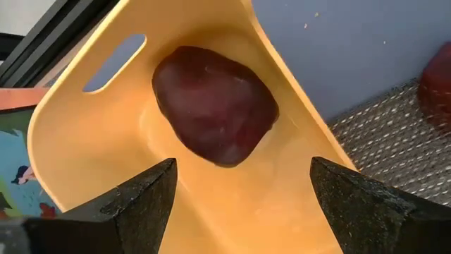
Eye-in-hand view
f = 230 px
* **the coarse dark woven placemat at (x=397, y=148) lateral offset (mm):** 98 to the right
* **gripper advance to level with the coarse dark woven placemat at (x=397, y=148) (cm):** 4
